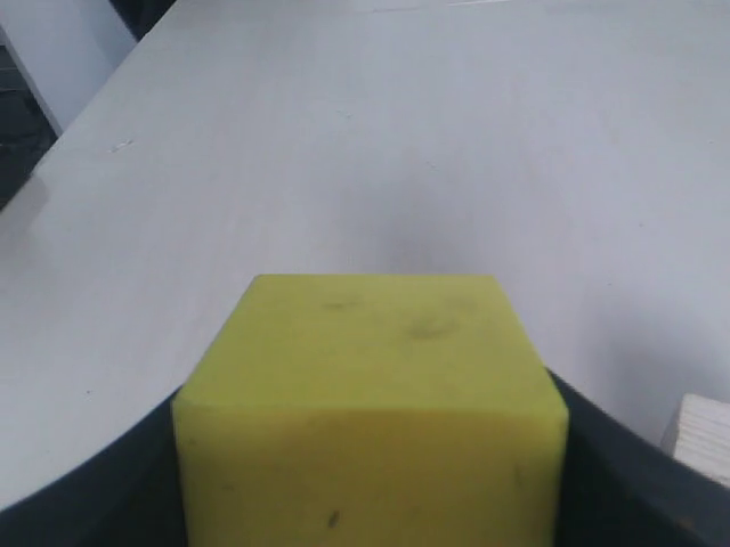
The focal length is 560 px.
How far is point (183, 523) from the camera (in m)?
0.091
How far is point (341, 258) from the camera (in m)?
0.366
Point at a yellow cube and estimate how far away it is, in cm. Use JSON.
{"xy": [358, 410], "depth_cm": 8.0}
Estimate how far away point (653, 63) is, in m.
0.532
